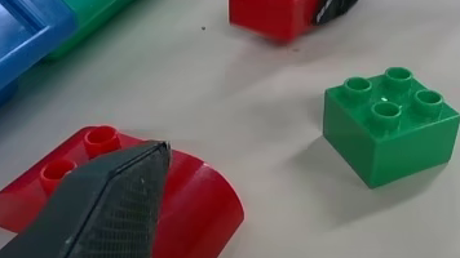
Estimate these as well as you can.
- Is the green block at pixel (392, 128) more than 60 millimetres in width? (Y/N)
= N
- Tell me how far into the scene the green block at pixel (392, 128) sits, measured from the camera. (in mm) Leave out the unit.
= 152
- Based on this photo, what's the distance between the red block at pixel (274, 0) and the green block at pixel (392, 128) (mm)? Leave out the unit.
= 97
